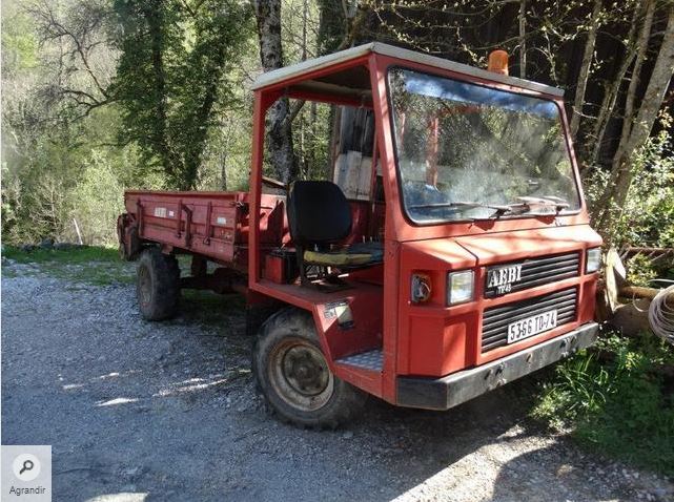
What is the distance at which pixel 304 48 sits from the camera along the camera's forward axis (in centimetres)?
1277

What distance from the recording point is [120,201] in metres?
20.7

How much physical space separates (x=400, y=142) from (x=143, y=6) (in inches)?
528

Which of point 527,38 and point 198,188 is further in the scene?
point 198,188

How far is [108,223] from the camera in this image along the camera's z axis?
815 inches

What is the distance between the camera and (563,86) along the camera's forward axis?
700cm

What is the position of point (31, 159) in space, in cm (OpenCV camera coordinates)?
(-1134, -341, 2056)

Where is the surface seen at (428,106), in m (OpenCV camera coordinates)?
(0.54, -0.85, 3.26)

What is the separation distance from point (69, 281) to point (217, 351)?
13.7 ft

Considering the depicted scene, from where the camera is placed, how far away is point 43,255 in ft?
36.6

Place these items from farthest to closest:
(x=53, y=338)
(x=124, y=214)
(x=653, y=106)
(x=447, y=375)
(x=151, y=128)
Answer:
(x=151, y=128), (x=124, y=214), (x=53, y=338), (x=653, y=106), (x=447, y=375)

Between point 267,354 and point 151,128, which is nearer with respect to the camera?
point 267,354

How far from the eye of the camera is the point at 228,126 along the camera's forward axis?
752 inches

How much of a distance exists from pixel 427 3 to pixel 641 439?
6.29 metres

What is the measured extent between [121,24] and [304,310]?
1351 cm

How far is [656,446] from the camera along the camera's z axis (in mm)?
3334

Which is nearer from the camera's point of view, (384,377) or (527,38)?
(384,377)

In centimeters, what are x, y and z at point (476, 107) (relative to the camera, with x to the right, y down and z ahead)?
(89, -91, 352)

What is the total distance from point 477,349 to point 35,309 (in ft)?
19.0

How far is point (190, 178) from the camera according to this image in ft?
50.5

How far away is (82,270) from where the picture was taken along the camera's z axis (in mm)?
9422

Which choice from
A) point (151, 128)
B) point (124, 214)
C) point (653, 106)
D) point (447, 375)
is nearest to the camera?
point (447, 375)

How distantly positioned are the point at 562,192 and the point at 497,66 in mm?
990
